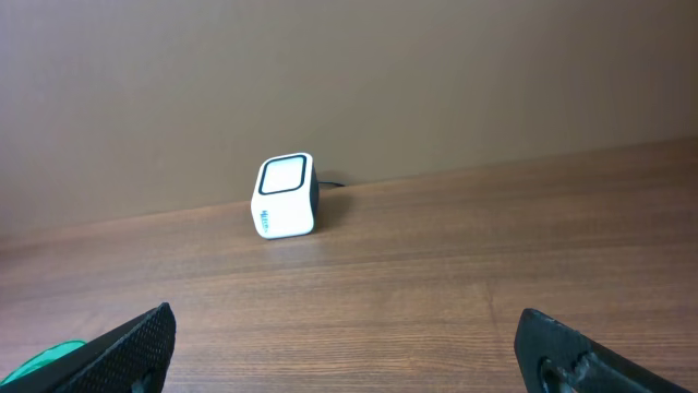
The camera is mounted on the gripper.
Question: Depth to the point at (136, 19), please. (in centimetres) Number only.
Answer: 55

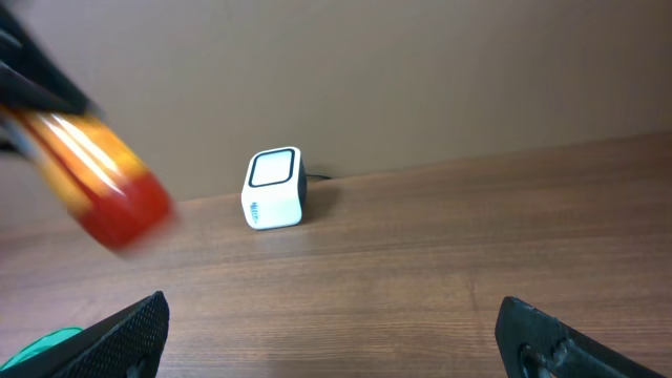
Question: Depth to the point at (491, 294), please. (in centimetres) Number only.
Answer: 32

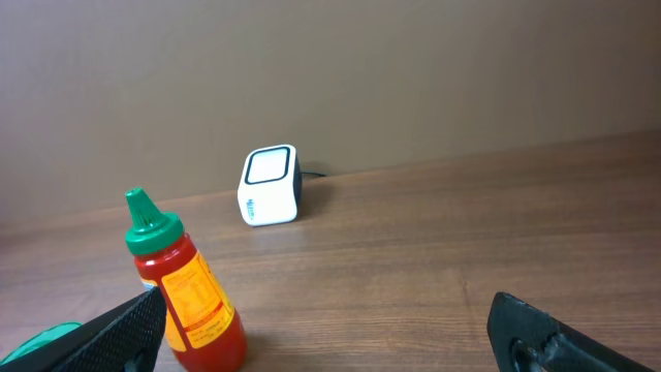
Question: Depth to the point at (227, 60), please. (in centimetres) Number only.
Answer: 57

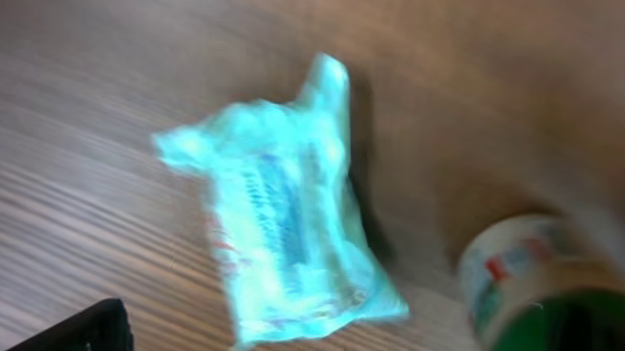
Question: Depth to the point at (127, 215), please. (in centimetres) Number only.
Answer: 23

